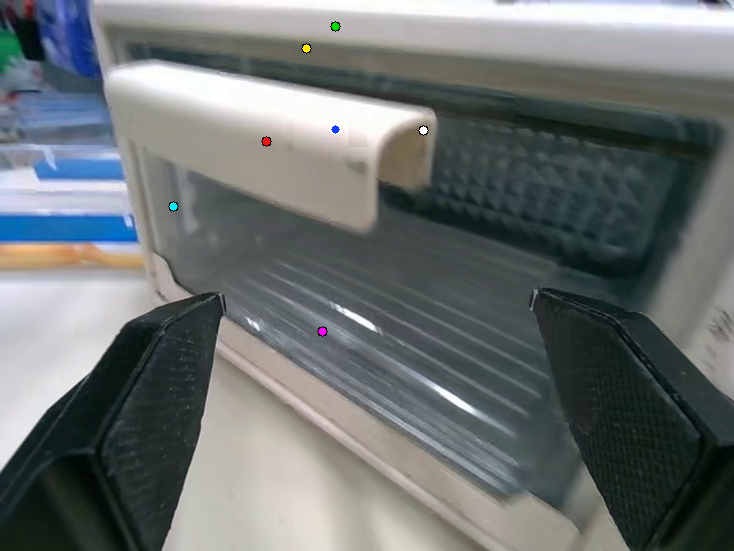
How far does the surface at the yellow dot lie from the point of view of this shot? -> Roughly 15.2 cm.
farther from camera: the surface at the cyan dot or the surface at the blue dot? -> I think the surface at the cyan dot.
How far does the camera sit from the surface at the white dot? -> About 12.8 cm.
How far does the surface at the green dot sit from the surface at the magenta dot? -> My estimate is 17.4 cm.
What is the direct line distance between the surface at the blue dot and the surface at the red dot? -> Close to 2.5 cm.
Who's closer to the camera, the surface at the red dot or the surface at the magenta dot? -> It looks like the surface at the red dot is nearer.
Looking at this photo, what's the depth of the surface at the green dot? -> Looks like 13.8 cm.
